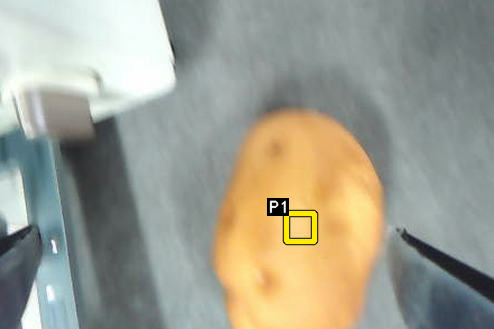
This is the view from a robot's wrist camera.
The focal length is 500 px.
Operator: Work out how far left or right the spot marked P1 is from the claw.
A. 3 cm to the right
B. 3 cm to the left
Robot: A. 3 cm to the right
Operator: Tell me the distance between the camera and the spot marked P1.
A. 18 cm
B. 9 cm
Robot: A. 18 cm
